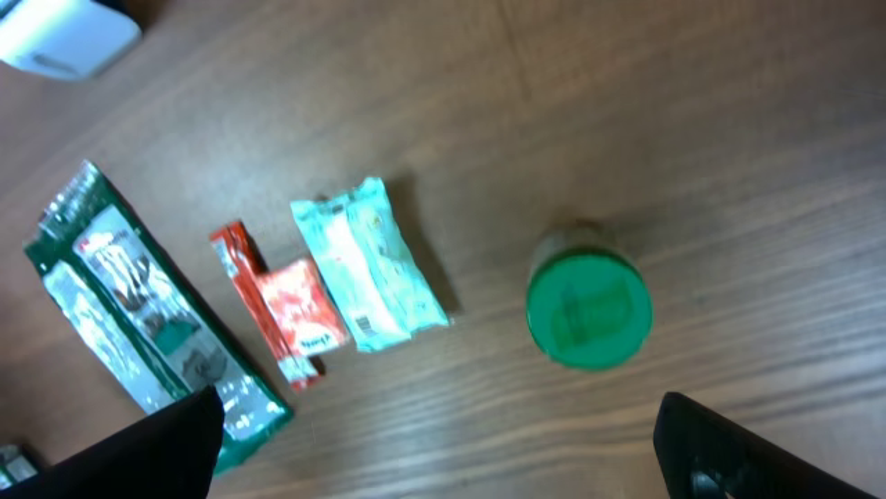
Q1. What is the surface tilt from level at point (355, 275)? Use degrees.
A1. About 11 degrees

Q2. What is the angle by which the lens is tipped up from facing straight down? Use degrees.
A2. About 20 degrees

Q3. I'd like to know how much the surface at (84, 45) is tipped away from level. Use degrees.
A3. About 81 degrees

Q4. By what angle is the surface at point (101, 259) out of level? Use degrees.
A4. About 7 degrees

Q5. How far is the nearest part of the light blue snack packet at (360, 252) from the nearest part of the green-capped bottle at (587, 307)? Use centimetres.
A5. About 7.3 centimetres

